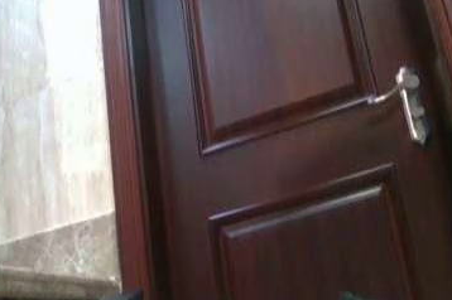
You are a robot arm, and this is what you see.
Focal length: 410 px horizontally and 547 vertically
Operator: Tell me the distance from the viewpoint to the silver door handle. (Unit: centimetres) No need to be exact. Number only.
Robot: 96
